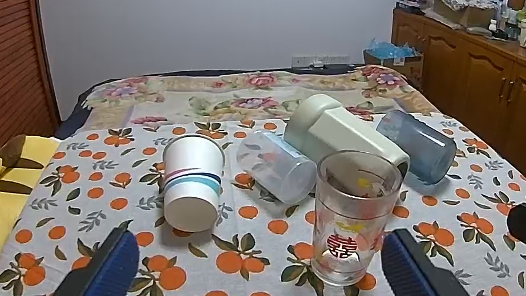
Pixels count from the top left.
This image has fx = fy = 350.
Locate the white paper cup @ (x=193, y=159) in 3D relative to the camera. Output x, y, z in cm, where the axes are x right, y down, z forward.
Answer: [-6.8, 2.1, 34.5]
